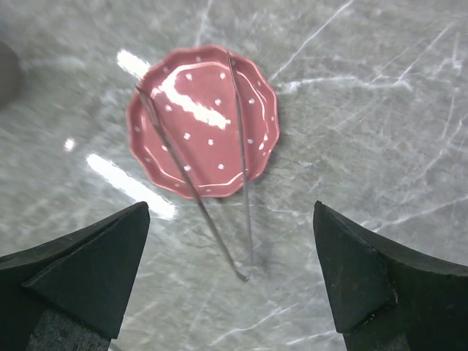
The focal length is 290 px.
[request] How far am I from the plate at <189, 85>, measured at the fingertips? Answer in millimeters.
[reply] 273mm
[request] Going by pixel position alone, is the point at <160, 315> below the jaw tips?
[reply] yes
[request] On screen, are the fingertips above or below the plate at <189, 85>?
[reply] below
